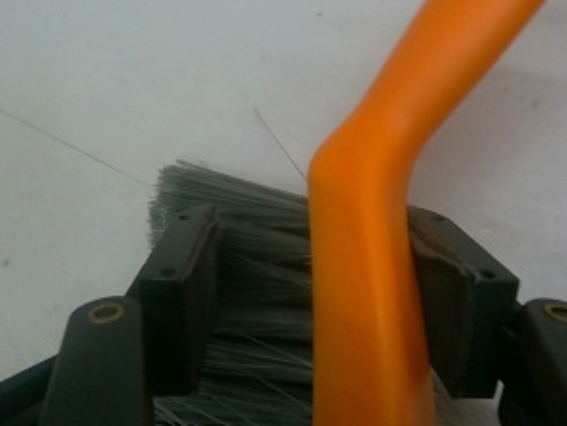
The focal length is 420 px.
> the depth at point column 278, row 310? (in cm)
approx. 9.8 centimeters
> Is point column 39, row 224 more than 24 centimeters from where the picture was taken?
nope
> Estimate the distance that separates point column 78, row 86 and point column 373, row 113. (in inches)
approx. 5.2 inches
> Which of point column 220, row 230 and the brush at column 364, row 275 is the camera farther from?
point column 220, row 230
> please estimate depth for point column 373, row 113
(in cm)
approx. 9.5 centimeters
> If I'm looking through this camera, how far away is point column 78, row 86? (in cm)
approx. 17.0 centimeters
